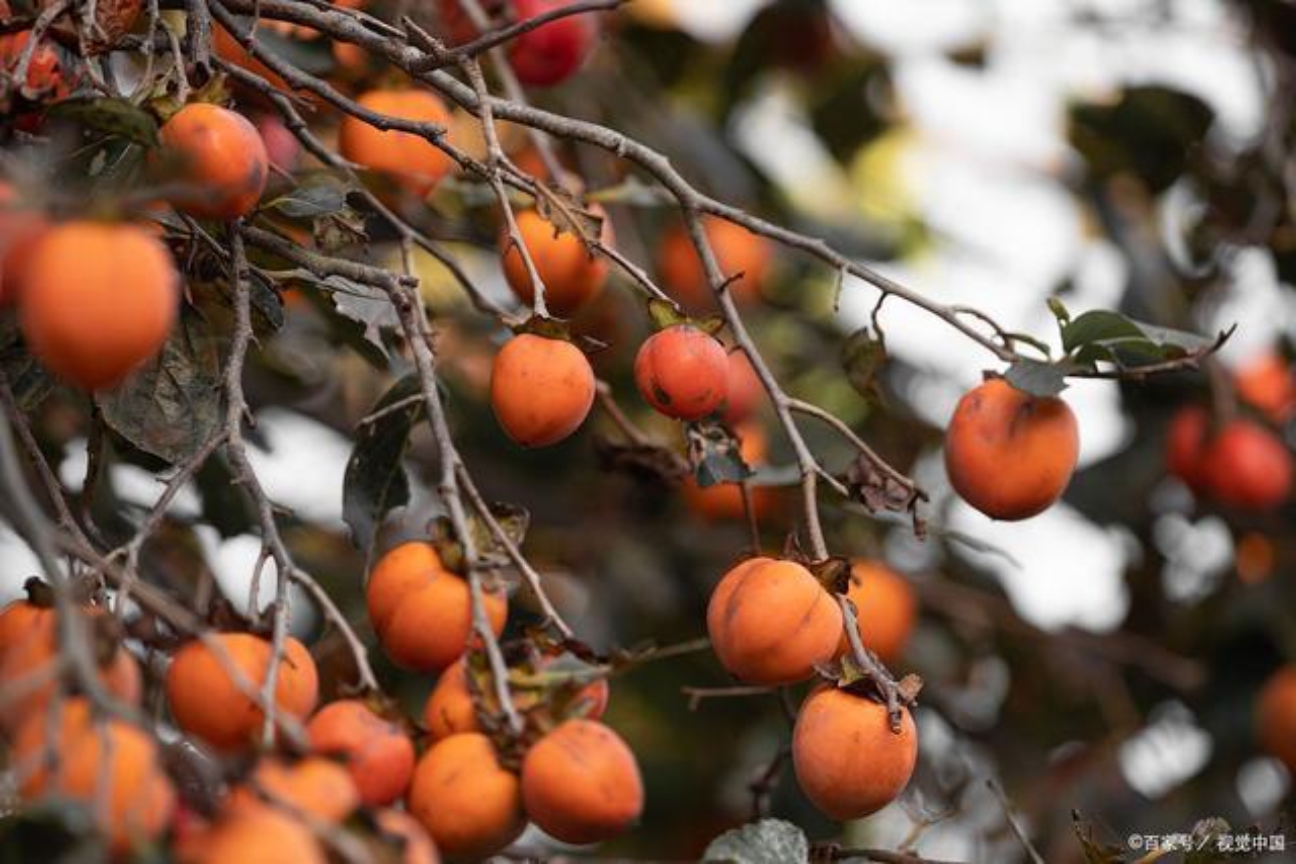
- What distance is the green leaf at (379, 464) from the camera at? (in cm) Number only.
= 132.2
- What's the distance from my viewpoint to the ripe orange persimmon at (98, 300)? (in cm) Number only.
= 94.2
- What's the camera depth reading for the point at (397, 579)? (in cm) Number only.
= 117.6
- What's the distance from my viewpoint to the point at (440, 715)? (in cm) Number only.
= 114.0
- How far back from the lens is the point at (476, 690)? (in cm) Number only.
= 113.0
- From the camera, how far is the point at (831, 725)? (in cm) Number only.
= 114.3
